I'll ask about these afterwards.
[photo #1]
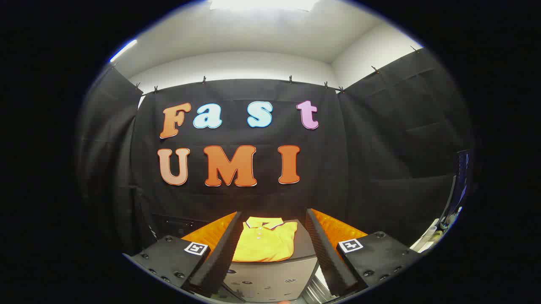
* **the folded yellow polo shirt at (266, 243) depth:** 399 millimetres
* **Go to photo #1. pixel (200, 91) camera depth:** 1031 millimetres
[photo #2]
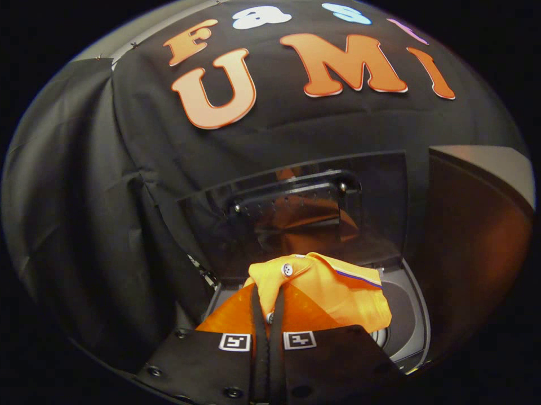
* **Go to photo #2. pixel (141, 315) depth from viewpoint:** 474 millimetres
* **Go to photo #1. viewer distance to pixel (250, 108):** 1074 millimetres
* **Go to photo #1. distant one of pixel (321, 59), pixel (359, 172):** pixel (321, 59)
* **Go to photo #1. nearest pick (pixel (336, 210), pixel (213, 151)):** pixel (213, 151)
